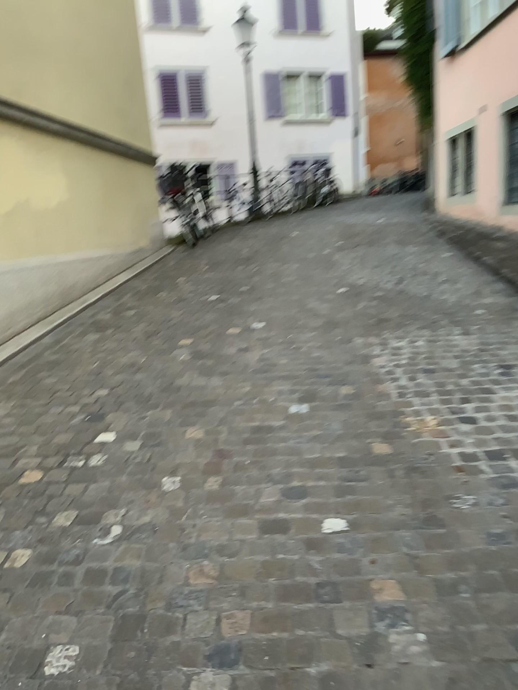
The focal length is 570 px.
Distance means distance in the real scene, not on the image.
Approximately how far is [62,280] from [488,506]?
389cm

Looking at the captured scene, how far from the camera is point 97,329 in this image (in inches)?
175

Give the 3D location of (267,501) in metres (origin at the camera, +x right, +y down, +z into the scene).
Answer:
(0.03, 0.62, 2.16)

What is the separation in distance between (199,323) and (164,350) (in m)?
0.60

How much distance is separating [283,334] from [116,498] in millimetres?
2082

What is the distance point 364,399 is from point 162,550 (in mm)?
1414

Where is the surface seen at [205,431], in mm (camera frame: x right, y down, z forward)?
(-251, 447, 2727)

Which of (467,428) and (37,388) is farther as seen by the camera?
(37,388)

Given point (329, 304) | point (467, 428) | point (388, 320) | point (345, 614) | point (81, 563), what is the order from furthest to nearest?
point (329, 304) → point (388, 320) → point (467, 428) → point (81, 563) → point (345, 614)

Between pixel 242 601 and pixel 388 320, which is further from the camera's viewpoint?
pixel 388 320

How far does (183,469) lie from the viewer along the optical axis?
241 cm

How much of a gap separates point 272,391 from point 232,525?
46.7 inches

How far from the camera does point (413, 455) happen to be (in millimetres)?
2398

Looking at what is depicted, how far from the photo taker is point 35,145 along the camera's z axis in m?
4.59

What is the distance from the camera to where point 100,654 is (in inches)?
60.1

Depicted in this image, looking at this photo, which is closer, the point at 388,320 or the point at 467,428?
the point at 467,428

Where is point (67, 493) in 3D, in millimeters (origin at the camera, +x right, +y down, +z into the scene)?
(-760, 623, 2289)

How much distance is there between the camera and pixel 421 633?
5.02 feet

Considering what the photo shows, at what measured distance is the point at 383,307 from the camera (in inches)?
181

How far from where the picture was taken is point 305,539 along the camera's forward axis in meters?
1.93

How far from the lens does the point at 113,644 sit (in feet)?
5.11

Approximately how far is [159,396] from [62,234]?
2454 mm

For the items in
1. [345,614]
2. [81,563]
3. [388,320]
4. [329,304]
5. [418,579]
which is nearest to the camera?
[345,614]
